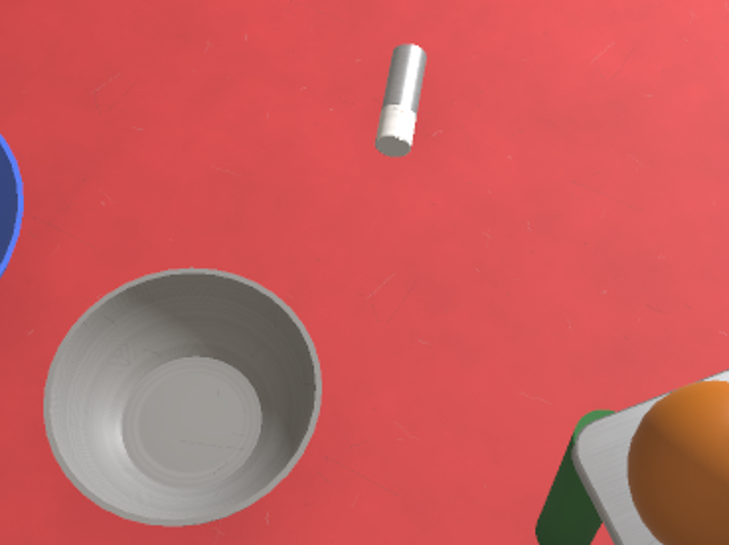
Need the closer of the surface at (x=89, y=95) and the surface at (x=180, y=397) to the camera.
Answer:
The surface at (x=180, y=397).
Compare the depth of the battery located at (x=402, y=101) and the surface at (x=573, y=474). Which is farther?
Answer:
The battery located at (x=402, y=101).
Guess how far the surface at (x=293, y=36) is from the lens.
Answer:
74.1 cm.
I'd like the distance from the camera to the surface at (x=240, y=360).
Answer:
62.1 cm.
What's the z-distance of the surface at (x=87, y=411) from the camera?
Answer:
59.6 cm.
